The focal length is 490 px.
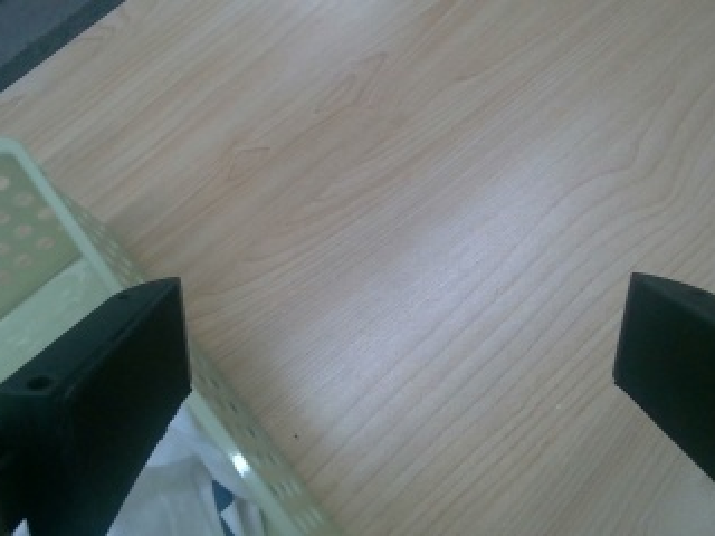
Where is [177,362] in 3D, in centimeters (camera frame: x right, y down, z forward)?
(-3.3, 1.7, 8.7)

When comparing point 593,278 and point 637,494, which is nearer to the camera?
point 637,494

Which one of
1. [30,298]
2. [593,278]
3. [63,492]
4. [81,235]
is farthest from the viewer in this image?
[30,298]

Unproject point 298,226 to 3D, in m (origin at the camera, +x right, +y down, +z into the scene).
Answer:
(-0.034, -0.024, 0.281)

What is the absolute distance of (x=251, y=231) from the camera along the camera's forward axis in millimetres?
284

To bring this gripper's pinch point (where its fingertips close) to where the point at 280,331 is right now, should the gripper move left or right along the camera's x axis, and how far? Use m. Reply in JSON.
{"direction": "left", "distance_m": 0.050}

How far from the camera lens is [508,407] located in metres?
0.23

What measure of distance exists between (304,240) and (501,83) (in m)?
0.15

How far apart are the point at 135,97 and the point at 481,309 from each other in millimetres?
270

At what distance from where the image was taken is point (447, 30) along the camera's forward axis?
0.32 metres

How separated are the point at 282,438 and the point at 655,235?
21.9 centimetres

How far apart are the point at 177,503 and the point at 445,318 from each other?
0.15 metres

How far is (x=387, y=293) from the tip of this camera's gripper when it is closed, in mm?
148

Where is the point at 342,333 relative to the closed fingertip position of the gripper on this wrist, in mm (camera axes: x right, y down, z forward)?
(-16, 27, 143)

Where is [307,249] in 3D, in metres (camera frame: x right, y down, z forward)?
(-0.029, -0.011, 0.276)

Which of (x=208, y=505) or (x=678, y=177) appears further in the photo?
(x=678, y=177)

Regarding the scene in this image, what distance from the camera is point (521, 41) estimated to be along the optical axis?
0.30 metres

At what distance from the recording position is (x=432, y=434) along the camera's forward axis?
0.23 metres

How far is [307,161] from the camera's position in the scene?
0.29 meters

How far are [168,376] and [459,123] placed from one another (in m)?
0.25

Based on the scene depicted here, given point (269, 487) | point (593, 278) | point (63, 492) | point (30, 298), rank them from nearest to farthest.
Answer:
point (63, 492), point (269, 487), point (593, 278), point (30, 298)

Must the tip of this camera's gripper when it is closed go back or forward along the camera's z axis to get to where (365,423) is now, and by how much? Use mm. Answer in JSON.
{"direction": "forward", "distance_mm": 126}

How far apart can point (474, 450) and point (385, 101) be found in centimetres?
20.7

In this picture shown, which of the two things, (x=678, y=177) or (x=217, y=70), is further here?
(x=217, y=70)

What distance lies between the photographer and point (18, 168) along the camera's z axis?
9.17 inches

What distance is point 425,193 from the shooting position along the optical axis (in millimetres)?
278

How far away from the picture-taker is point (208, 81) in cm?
32.6
